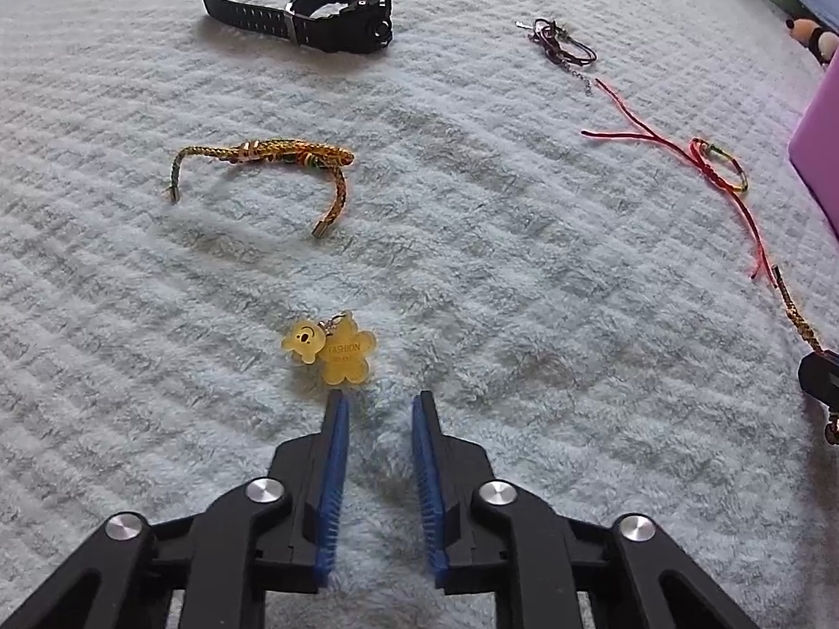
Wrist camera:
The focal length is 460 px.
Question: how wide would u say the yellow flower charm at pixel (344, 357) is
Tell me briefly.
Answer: Best guess: 1.6 cm.

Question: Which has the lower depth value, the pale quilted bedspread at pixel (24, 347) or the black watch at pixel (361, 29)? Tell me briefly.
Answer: That would be the pale quilted bedspread.

